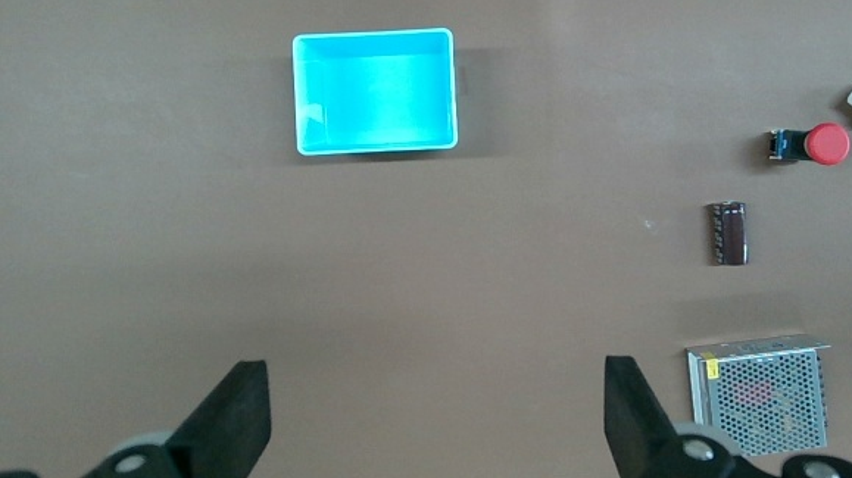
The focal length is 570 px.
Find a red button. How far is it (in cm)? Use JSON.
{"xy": [829, 141], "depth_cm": 50.9}
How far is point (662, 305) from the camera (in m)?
0.580
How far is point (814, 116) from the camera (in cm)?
58.5
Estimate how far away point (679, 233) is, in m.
0.582
